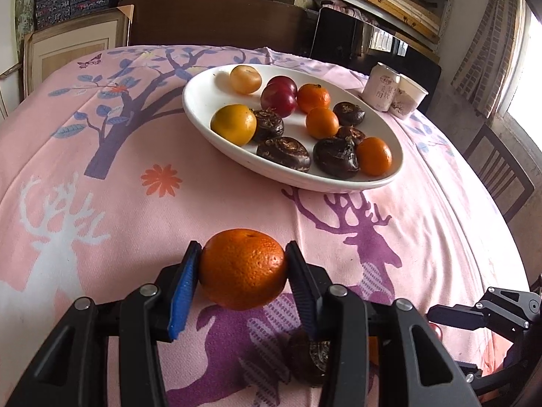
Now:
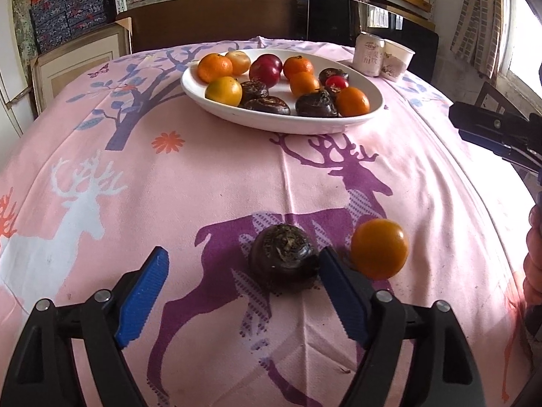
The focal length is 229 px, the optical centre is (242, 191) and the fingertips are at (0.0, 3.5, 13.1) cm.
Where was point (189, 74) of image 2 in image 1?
[192, 88]
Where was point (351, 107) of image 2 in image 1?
[374, 162]
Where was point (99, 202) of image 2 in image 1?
[76, 251]
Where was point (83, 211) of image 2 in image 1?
[57, 261]
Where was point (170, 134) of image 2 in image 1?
[165, 169]
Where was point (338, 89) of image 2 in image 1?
[357, 134]
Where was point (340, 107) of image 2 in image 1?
[362, 159]
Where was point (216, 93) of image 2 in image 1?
[226, 126]
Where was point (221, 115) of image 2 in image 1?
[230, 155]
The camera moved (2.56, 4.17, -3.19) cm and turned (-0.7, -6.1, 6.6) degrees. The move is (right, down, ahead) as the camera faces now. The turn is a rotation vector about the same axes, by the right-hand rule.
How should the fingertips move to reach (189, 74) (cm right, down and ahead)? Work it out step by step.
Same point in image 1: (192, 88)
Lens distortion: too large to triangulate
Estimated depth ≈ 26.2 cm
Right of the camera ≈ -6.8 cm
Down from the camera ≈ -15.1 cm
Offset = (right, down, depth) − fingertips = (-6.8, -15.1, 26.2) − (0.0, 3.5, 13.1) = (-6.8, -18.6, 13.1) cm
Between the fingers? no
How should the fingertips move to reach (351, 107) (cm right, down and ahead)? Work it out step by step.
Same point in image 1: (374, 162)
Lens distortion: large, but it has little effect on this depth
With the camera's turn undone = (374, 162) rotated by (0.7, 6.1, -6.6) degrees = (404, 139)
Parallax in x = 404 − 351 = 53 px
Pixels from centre = 404 − 242 = 162 px
Depth = (focal length × move right − pixels from centre × move ahead) / parallax = (229 × 2.56 − 162 × (-3.19)) / 53 = (586.24 − (-516.78)) / 53 = 1103.02 / 53 = 20.8 cm
Right of the camera ≈ 11.5 cm
Down from the camera ≈ -8.8 cm
Offset = (right, down, depth) − fingertips = (11.5, -8.8, 20.8) − (0.0, 3.5, 13.1) = (11.5, -12.3, 7.7) cm
Between the fingers? no
